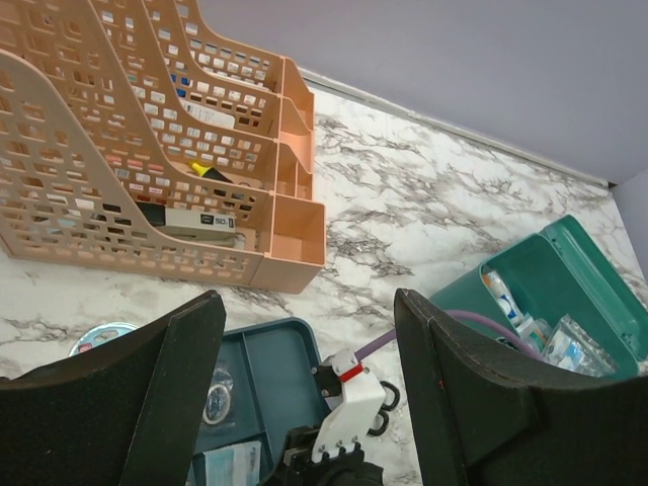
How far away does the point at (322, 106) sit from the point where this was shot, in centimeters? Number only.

68.3

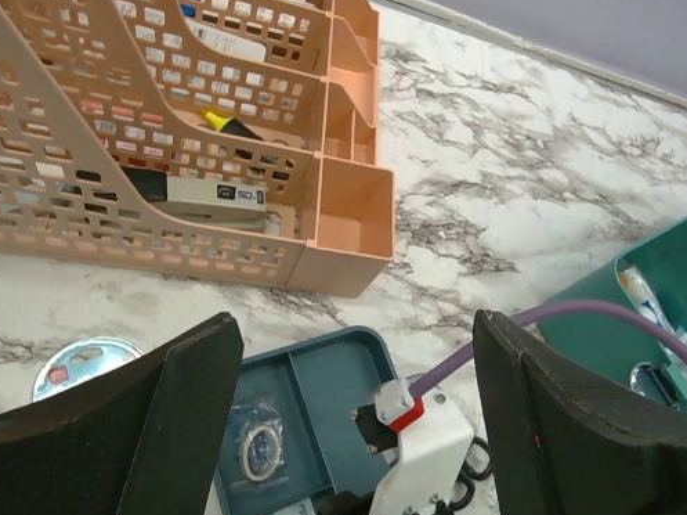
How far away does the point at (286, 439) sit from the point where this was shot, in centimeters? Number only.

42.4

